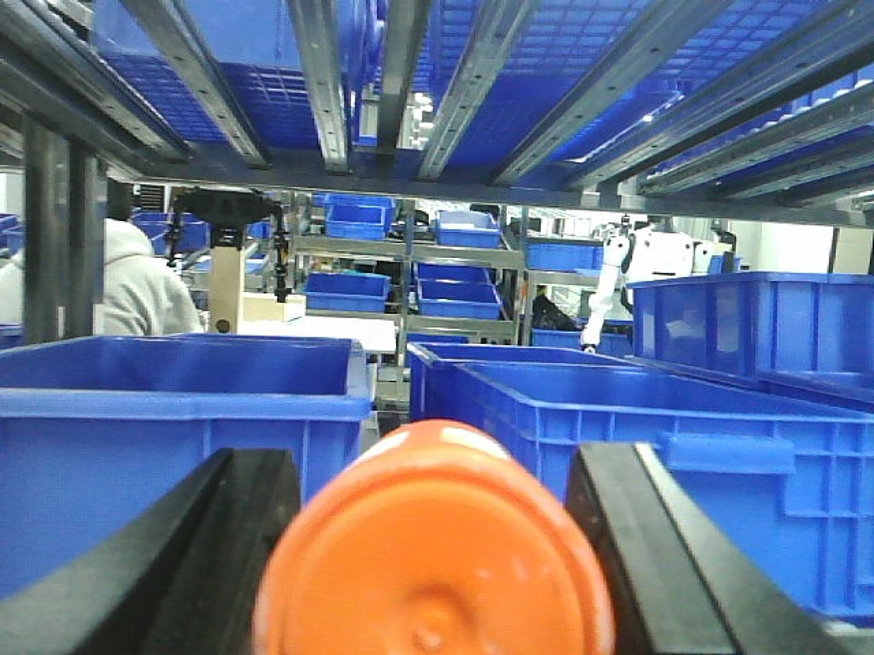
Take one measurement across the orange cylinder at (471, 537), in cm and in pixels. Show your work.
Real span ≈ 3.7 cm
Edge pixels: (282, 537), (585, 537)
Span in the image = 585 - 282 = 303 px
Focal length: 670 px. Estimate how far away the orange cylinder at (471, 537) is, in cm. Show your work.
Distance from the camera = focal length * real span / span in the image = 670 * 3.7 / 303 = 8.2 cm
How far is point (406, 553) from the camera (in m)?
0.082
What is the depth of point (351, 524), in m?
0.082
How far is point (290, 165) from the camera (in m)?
1.227
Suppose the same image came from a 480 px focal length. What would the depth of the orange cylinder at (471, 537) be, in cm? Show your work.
Distance from the camera = focal length * real span / span in the image = 480 * 3.7 / 303 = 5.9 cm
